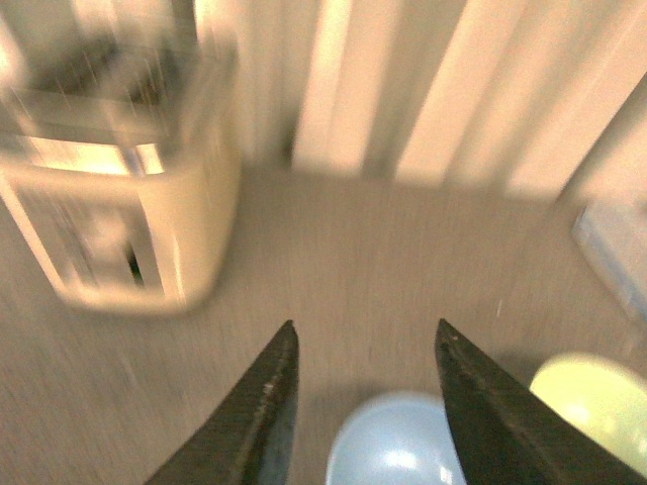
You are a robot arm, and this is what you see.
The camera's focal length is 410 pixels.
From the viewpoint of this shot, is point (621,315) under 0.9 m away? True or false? True
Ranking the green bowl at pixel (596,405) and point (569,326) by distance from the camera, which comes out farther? Point (569,326)
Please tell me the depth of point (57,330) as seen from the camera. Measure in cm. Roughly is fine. 35 cm
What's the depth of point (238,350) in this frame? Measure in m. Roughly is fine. 0.36 m
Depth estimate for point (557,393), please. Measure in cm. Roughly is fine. 35 cm
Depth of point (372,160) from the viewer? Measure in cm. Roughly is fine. 59 cm
